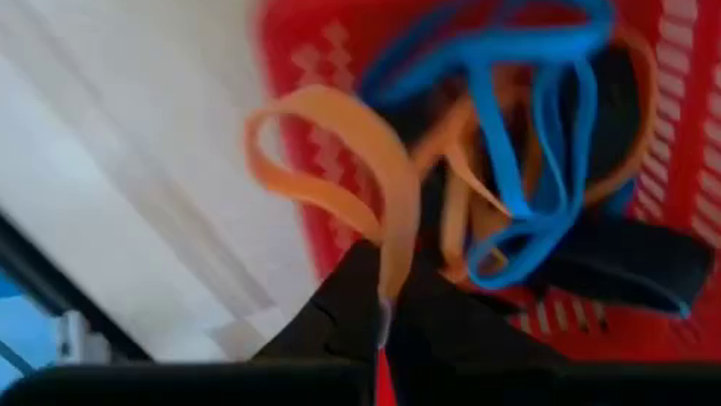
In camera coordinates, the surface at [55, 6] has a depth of 16.2 cm.
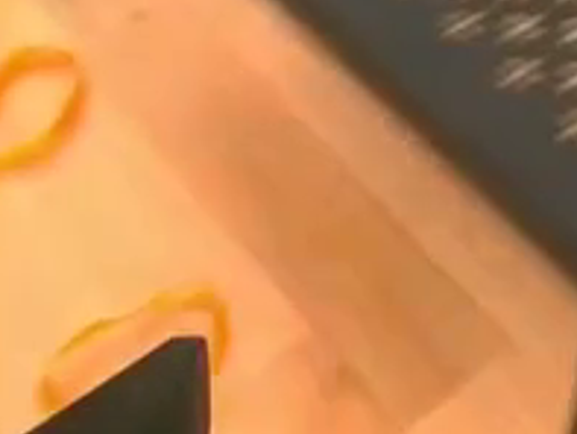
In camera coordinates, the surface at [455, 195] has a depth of 34.3 cm.
